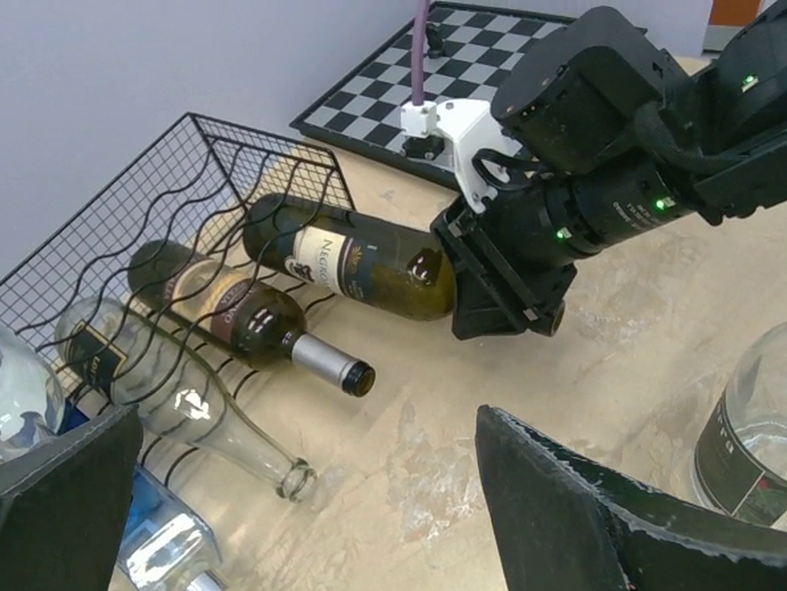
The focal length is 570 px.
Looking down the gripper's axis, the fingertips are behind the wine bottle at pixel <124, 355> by 23 cm.
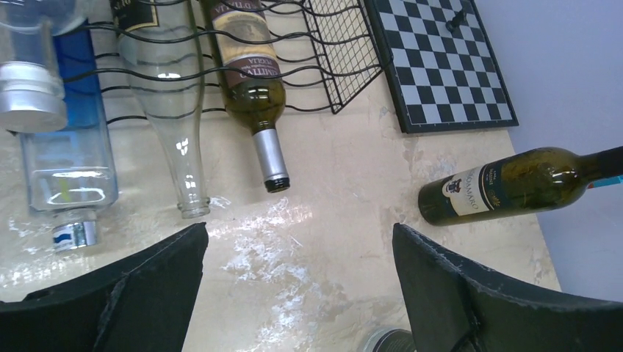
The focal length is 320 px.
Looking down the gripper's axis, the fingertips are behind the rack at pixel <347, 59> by 41 cm.
